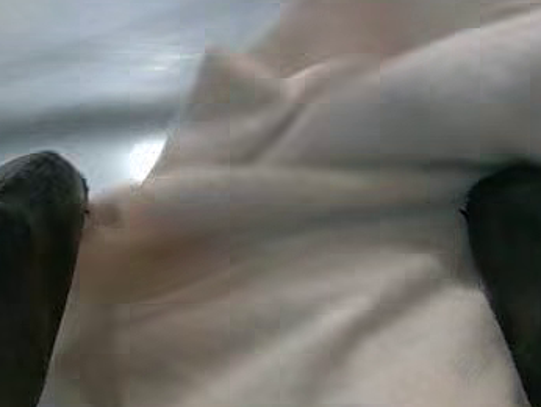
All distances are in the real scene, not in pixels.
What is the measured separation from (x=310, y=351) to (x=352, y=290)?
1.2cm

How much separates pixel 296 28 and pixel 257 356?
59 millimetres

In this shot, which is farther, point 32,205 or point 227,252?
point 227,252

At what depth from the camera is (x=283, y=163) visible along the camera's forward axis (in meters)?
0.101

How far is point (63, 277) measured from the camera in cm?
8.5

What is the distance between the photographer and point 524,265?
8.5cm

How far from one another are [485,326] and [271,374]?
0.101 feet

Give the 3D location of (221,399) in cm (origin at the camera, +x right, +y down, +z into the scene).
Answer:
(-0.7, 2.8, 9.1)

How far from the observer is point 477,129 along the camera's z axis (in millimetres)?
92

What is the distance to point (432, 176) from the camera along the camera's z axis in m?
0.100

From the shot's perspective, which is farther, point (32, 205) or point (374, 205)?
point (374, 205)

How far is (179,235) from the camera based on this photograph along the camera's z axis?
10.0 cm

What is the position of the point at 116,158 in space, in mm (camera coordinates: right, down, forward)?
(-29, -8, 116)

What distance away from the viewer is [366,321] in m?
0.096

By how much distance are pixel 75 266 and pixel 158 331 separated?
0.055 ft

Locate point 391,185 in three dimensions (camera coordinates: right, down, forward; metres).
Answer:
(0.019, -0.003, 0.100)

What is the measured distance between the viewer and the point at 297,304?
0.098m

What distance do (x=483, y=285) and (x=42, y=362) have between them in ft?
0.204

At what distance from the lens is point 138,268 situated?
0.101 meters

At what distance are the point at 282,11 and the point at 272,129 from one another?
30 mm
